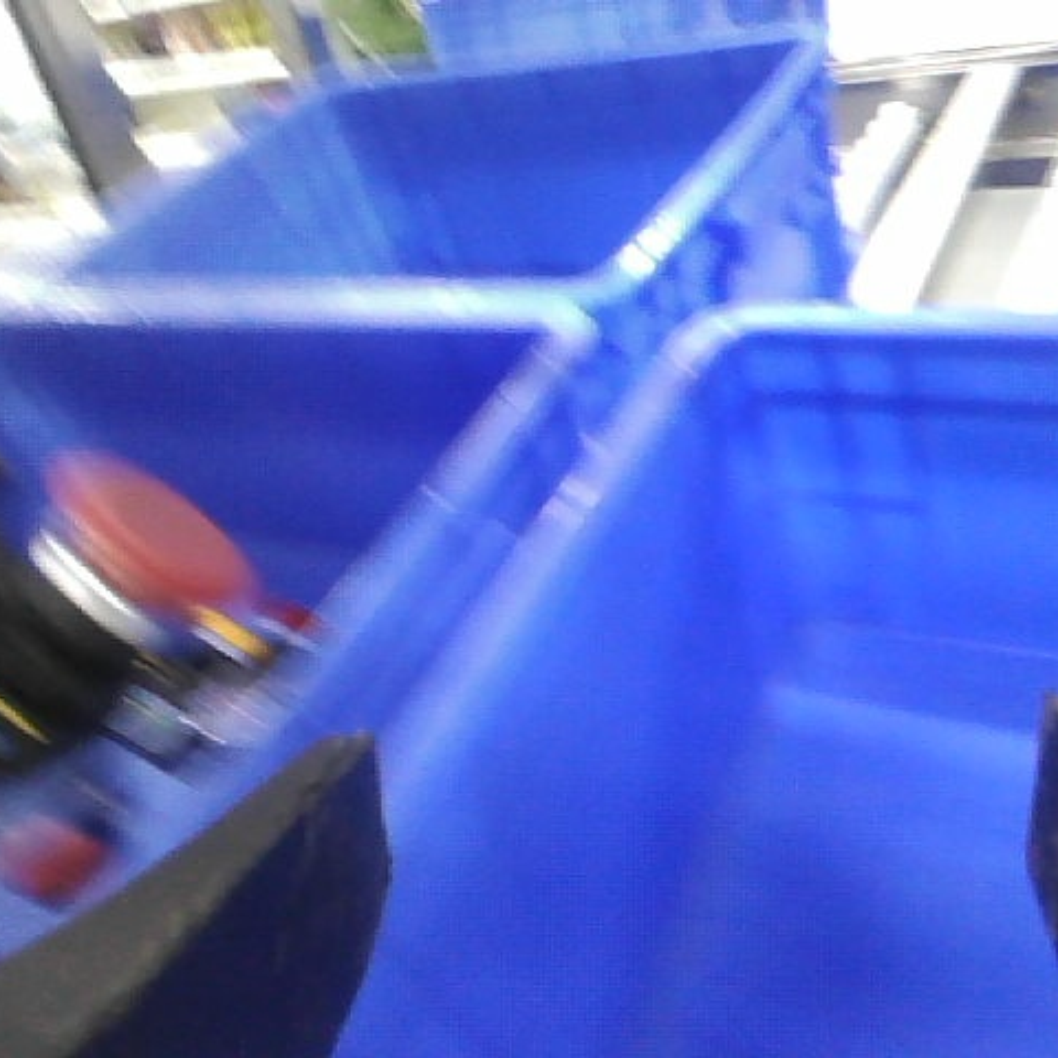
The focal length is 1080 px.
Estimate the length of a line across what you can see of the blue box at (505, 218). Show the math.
True size ≈ 47.1 cm
Opposite edges: (68, 270), (830, 181)
Apparent size = √((830 - 68)² + (270 - 181)²) = 767 px
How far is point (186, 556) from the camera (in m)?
0.22
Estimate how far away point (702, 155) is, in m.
0.73
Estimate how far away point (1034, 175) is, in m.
0.97
